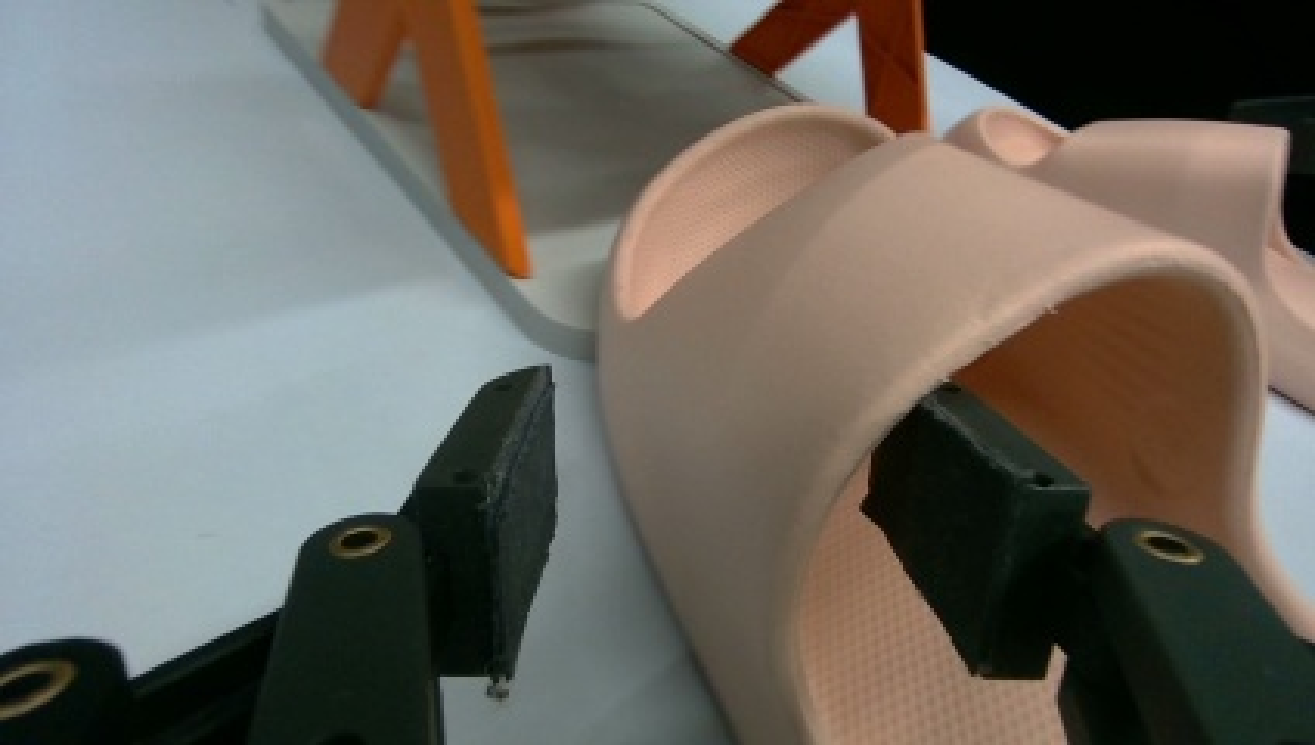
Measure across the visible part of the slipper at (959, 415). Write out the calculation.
Actual span ~ 12.2 cm
Edges: (621, 481), (1261, 358)
Span in pixels = sqrt((1261 - 621)**2 + (481 - 358)**2) = 652 px
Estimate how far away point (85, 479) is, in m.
0.137
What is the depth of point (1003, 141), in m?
0.330
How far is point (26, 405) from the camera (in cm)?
14.5
